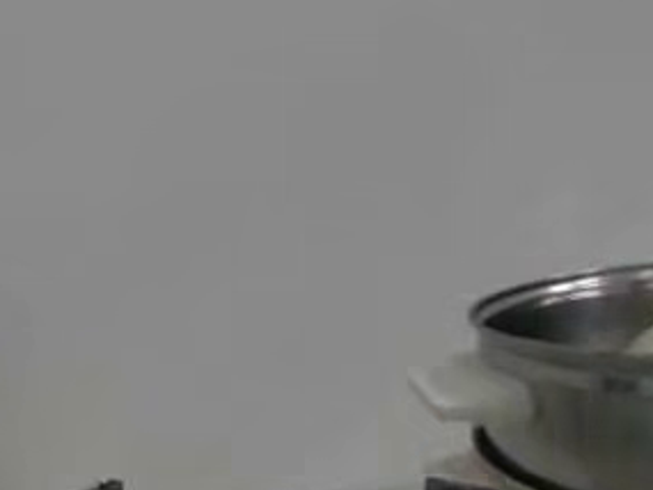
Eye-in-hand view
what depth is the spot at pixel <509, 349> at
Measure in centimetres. about 36.9cm
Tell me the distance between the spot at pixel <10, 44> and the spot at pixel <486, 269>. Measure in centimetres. about 48.2cm
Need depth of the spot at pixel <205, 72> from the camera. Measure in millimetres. about 684mm
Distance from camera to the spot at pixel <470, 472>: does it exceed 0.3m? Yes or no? yes
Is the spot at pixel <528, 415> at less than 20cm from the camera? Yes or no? no
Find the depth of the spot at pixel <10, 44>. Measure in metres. about 0.664m
